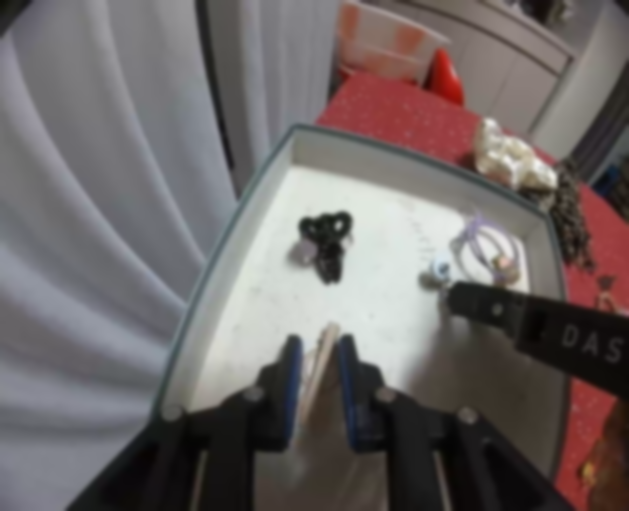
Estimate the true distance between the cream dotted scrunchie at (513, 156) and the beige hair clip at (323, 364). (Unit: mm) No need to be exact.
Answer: 246 mm
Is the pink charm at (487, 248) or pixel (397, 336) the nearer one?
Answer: pixel (397, 336)
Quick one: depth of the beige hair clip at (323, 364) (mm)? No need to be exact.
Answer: 122 mm
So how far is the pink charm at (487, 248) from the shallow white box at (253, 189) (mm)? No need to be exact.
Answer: 164 mm
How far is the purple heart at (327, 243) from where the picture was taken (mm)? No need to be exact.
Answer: 135 mm
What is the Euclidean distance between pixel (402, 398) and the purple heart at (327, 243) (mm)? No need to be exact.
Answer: 84 mm
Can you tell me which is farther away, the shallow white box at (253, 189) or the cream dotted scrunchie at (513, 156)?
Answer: the cream dotted scrunchie
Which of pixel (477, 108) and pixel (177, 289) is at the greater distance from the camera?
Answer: pixel (477, 108)
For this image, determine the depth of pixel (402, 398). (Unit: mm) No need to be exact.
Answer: 71 mm
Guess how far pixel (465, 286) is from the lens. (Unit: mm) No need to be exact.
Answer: 125 mm
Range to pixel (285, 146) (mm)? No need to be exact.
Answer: 164 mm
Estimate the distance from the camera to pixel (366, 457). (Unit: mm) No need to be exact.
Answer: 101 mm
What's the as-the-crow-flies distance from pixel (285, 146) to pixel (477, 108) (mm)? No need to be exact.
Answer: 1669 mm
